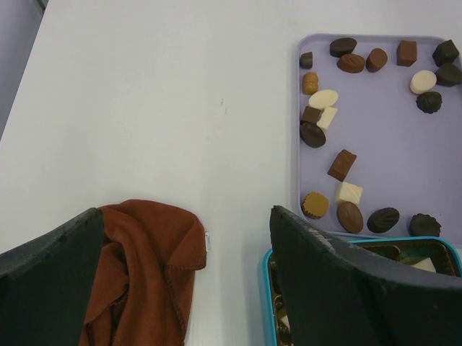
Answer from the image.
Moving straight along its axis, the tool tip reaches the level of the purple tray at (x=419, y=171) after 16.1 centimeters.
Measured at the fingertips, my distance to the reddish-brown cloth at (x=154, y=249) is 23.5 centimeters.
Taken left-right from the claw, the purple tray is located 28.6 centimeters to the right.
